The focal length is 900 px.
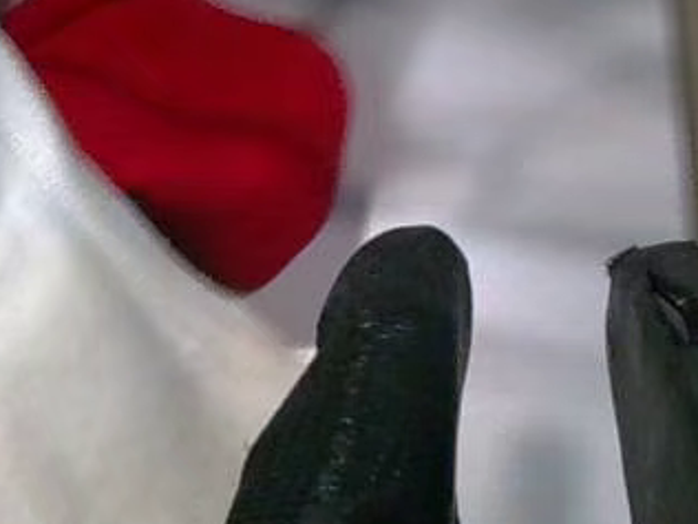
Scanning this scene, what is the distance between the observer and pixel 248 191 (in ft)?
0.63

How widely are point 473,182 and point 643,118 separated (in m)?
0.04

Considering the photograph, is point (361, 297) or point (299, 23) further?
point (299, 23)

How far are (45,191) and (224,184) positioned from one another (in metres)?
0.04

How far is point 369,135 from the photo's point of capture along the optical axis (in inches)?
9.19

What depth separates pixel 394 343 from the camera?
7.3 centimetres

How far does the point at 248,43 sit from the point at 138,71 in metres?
0.03

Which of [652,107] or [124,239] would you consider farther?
[652,107]

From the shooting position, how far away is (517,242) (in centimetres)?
20.2

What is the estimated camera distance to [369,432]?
0.07 meters

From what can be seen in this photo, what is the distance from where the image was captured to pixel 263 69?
0.21 m

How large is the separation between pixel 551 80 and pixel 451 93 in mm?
26

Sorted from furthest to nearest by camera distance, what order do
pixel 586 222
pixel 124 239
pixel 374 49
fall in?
pixel 374 49 > pixel 586 222 > pixel 124 239

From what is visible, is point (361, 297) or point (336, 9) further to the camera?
point (336, 9)

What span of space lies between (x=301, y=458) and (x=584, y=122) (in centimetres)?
16.1

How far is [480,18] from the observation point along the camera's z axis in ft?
0.77

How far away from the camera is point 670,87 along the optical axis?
20.2 cm

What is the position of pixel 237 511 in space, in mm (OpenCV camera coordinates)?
(-8, 18, 66)

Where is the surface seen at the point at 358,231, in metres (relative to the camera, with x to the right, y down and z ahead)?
(0.003, -0.008, 0.223)

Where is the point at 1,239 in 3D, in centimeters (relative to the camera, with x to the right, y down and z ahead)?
(-5.3, -0.4, 14.3)

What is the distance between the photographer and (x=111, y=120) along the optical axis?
18.2 cm

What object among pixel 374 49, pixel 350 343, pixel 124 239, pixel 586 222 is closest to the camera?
pixel 350 343
